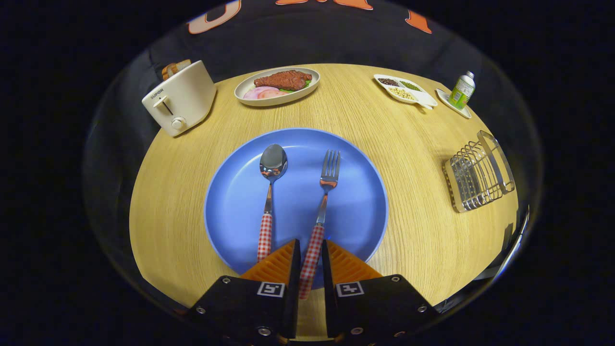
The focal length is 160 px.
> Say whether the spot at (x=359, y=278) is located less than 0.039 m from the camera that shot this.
No.
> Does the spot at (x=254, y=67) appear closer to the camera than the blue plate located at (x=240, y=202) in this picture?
No.
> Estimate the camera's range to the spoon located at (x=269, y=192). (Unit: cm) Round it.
18 cm.
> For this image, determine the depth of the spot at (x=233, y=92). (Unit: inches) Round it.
13 in.
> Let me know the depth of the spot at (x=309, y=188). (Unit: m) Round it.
0.19 m.
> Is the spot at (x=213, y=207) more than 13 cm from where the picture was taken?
Yes.
